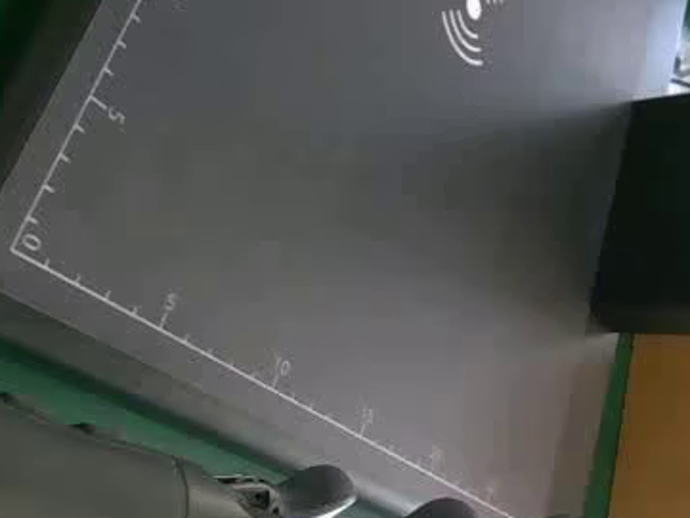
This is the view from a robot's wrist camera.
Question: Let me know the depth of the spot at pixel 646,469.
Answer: 53.3 cm.

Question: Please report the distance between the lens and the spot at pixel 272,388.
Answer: 27.8 cm.

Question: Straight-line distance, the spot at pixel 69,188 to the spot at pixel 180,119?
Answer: 4.3 cm.

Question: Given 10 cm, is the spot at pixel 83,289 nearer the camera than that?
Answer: Nope.

